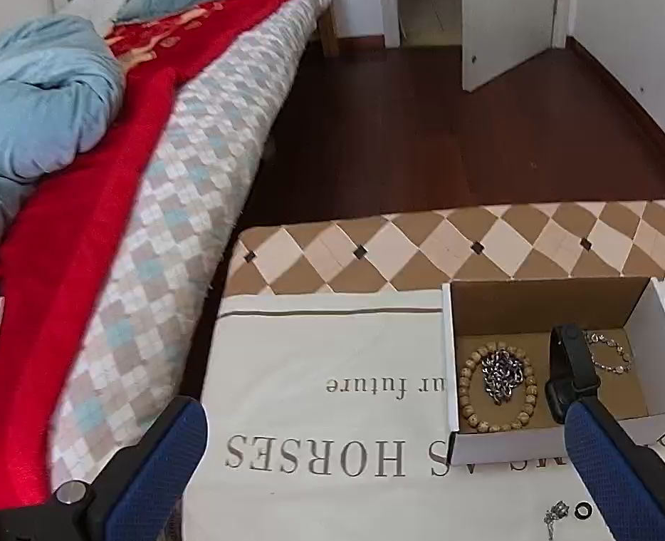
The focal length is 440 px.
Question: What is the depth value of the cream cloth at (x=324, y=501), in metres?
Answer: About 0.292 m.

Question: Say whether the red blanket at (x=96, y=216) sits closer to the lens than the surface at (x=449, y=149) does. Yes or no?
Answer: Yes.

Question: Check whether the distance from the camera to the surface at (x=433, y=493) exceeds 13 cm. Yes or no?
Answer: Yes.

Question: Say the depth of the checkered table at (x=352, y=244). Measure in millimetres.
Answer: About 461 mm.

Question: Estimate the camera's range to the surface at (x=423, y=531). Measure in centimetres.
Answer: About 26.4 cm.

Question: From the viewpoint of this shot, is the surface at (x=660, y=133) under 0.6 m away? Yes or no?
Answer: No.

